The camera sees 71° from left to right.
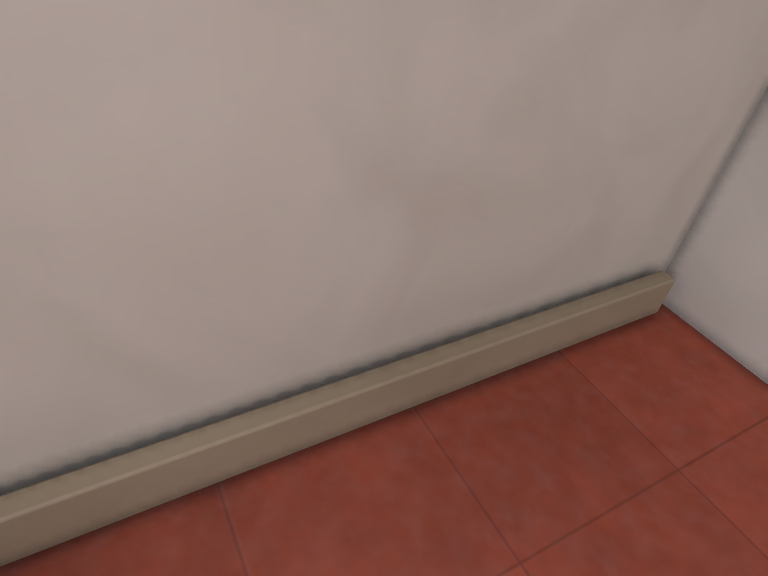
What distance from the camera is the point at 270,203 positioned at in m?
0.791

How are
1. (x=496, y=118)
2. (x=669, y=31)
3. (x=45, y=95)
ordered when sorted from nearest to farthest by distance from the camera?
(x=45, y=95), (x=496, y=118), (x=669, y=31)

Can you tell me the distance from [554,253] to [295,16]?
0.819 meters

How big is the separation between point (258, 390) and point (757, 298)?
126.3 centimetres

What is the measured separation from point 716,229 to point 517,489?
2.948 ft

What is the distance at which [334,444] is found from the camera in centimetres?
114.1

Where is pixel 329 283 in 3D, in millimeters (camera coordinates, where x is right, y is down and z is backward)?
(-97, -8, -951)

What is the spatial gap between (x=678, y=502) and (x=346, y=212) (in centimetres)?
91.6

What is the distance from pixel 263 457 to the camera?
3.500 feet

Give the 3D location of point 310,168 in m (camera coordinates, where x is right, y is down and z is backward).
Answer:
(-0.108, -0.176, -0.787)

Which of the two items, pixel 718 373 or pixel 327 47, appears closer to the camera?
pixel 327 47

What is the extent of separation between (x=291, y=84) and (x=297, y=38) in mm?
57

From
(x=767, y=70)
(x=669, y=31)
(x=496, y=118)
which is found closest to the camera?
(x=496, y=118)

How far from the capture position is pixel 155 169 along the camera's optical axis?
67.8 centimetres

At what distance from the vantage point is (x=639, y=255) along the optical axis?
1.454 metres

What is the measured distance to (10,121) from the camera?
57.2 cm

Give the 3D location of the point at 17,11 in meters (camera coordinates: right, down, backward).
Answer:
(-0.356, -0.268, -0.520)

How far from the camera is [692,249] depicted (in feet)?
4.927

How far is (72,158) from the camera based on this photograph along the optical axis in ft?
2.046

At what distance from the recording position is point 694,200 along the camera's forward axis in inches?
55.63

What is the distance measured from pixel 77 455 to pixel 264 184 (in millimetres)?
577

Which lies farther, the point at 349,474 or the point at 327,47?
the point at 349,474

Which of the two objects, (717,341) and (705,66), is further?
(717,341)
